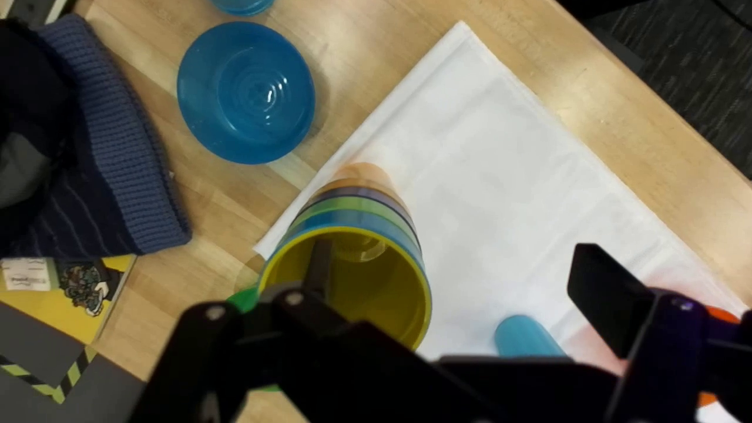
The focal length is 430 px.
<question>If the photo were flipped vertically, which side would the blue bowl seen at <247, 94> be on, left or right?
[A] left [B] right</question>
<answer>A</answer>
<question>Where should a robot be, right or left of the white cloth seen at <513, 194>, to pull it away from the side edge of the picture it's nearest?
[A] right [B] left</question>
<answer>B</answer>
